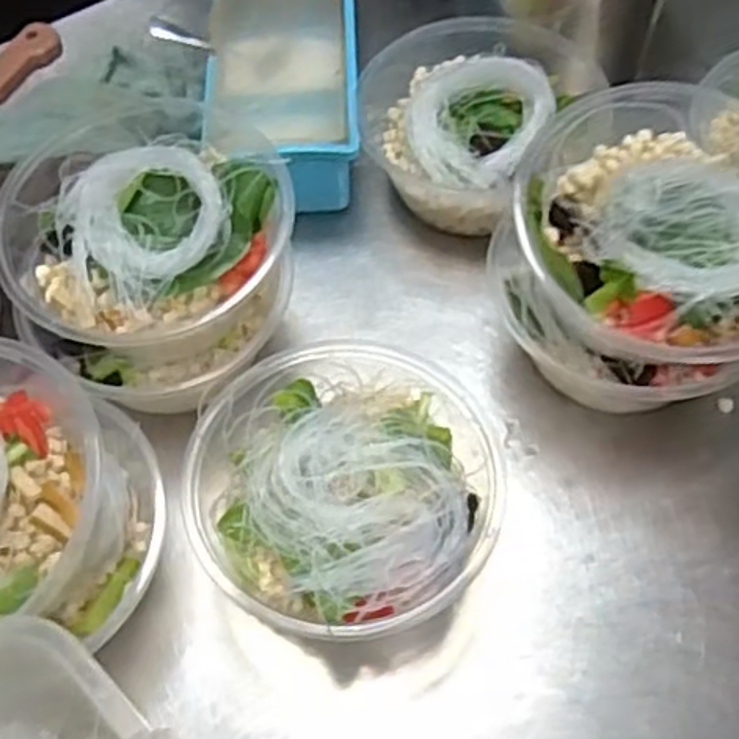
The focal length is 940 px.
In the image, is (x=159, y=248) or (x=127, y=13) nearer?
(x=159, y=248)

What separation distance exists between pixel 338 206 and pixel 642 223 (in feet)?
0.780

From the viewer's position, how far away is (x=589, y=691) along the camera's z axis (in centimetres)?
51.0

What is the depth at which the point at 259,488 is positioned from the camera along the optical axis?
0.500 meters

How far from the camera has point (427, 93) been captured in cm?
63.6

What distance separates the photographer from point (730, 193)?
50.8 centimetres

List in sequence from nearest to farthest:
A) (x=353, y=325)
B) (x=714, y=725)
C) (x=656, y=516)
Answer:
(x=714, y=725) < (x=656, y=516) < (x=353, y=325)

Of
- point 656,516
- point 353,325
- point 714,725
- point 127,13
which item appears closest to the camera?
point 714,725

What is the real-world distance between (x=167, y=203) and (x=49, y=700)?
27.0 cm

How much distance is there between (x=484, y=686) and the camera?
52.0 centimetres

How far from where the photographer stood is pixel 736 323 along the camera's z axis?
0.507 metres

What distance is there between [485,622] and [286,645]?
0.114m

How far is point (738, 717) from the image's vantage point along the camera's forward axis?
0.496 m

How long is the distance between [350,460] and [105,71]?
0.392 m

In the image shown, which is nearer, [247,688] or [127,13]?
[247,688]

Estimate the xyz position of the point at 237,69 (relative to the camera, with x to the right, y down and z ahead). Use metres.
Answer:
(-0.096, -0.218, 0.676)

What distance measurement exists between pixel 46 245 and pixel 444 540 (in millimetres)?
281

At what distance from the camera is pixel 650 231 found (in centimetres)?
50.3

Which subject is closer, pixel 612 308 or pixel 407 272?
pixel 612 308

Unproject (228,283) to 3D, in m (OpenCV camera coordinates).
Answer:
(-0.080, -0.049, 0.524)

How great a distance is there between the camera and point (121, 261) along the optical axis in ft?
1.662

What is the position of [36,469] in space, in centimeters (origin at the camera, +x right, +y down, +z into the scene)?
(-16.8, 5.1, 46.7)

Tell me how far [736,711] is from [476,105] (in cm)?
40.3
